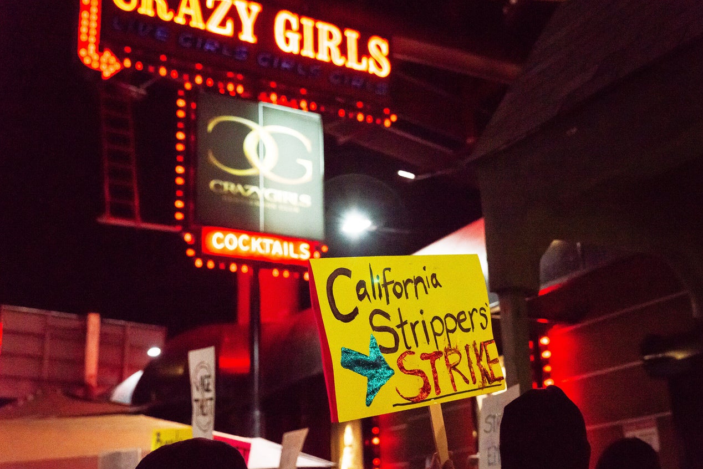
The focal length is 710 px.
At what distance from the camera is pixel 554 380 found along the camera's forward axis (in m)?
8.70

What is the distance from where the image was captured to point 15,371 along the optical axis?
25251mm

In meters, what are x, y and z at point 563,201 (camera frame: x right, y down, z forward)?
(1.60, -0.25, 5.37)

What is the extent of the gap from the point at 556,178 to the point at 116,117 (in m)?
9.98

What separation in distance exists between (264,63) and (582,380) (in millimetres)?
5971

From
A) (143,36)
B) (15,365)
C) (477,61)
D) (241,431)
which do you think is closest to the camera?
(143,36)

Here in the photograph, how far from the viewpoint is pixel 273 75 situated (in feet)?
33.2

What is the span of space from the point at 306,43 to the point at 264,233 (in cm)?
287

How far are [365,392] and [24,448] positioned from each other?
4.58 m

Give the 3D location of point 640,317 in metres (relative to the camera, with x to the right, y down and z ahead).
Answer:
(3.10, 0.89, 7.63)

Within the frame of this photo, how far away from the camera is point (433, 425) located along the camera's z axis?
121 inches

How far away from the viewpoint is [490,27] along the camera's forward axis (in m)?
12.1

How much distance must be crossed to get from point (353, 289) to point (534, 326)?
5.75 m

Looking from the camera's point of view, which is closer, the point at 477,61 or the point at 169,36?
the point at 169,36

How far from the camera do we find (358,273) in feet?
10.8

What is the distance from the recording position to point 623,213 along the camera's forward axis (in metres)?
6.41

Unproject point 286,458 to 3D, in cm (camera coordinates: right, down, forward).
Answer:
(-52, 179, 568)

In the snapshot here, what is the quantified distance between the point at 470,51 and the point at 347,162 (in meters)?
6.12

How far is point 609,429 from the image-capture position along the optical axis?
7846mm

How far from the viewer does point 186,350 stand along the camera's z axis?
15.0 m

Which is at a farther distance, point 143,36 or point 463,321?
point 143,36

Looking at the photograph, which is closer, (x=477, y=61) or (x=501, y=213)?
(x=501, y=213)

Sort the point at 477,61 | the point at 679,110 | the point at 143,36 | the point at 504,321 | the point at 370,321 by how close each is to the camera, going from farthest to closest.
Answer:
the point at 477,61
the point at 143,36
the point at 504,321
the point at 679,110
the point at 370,321
